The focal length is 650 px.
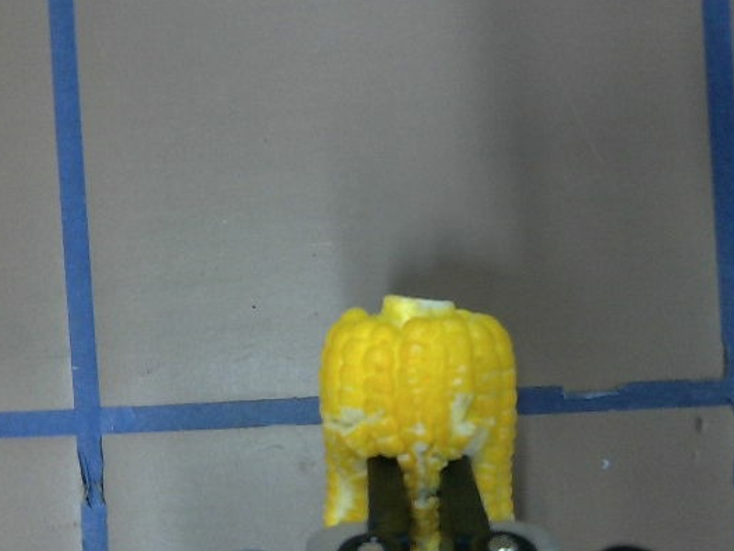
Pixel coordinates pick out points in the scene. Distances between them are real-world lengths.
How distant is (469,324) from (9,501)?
0.637 ft

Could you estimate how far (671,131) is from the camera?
0.750ft

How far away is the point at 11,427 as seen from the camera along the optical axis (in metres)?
0.24

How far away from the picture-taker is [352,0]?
0.765 feet

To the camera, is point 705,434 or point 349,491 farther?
point 705,434

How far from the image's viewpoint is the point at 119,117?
0.782ft

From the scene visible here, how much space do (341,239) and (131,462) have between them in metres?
0.11

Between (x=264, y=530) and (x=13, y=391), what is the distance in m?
0.11

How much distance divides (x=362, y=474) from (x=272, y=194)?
0.380ft

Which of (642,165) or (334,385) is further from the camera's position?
(642,165)

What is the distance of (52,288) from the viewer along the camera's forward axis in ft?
0.79

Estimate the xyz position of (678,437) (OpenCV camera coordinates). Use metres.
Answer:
(0.111, 0.058, 0.231)

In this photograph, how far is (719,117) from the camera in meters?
0.23

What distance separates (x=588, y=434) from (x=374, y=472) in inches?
4.52

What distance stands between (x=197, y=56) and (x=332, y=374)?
0.14m

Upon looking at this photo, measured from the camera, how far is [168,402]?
0.787ft

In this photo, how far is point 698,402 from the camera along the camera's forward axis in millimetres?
230

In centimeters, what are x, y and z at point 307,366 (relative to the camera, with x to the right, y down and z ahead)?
(-2.2, 3.3, 23.7)

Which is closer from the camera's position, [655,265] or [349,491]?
[349,491]

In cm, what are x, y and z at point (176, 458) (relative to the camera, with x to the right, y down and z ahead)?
(-7.0, 6.8, 24.0)

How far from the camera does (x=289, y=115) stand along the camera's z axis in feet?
0.77
